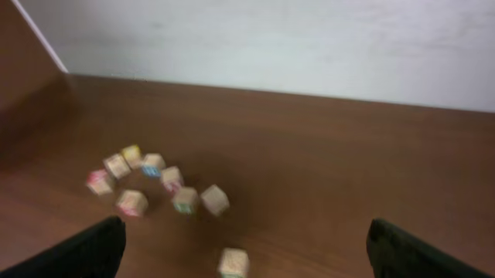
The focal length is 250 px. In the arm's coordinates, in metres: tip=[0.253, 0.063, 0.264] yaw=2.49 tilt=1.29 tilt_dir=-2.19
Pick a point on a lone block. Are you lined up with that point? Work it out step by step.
Lone block: pixel (231, 262)
Where the gripper would land, going straight down: below the picture
Offset right in the picture ≈ -0.048 m
Offset up in the picture ≈ 0.093 m
Picture right, in the arm's axes = (cos(yaw), sin(yaw)) = (cos(2.49), sin(2.49)) = (-0.795, 0.606)
Picture up, in the arm's axes = (-sin(yaw), cos(yaw)) = (-0.606, -0.795)
Move = offset right × picture right + offset up × picture up = -0.048 × (-0.795, 0.606) + 0.093 × (-0.606, -0.795) = (-0.018, -0.103) m
Target = tip + move = (0.253, 0.063) + (-0.018, -0.103) = (0.235, -0.040) m
Length of the move = √((-0.018)² + (-0.103)²) = 0.105 m
Lined up (within 0.02 m)? 0.105 ≥ 0.02, so no
